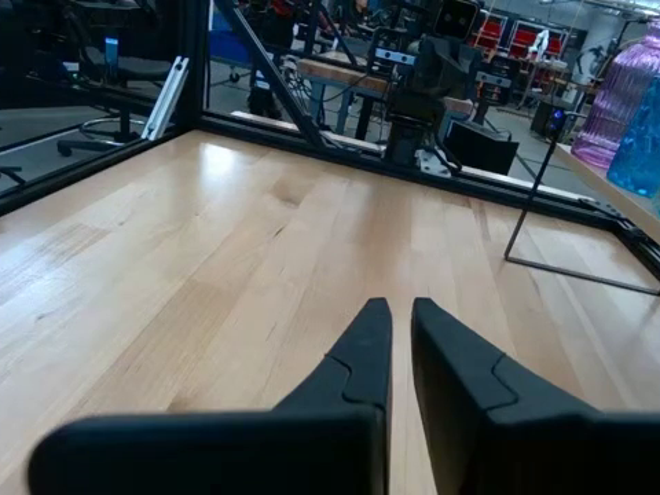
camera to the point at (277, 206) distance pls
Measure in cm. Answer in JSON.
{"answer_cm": 54}
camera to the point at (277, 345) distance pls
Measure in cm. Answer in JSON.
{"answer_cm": 33}
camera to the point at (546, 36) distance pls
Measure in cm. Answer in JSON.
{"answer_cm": 262}
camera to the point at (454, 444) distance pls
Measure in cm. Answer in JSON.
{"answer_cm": 7}
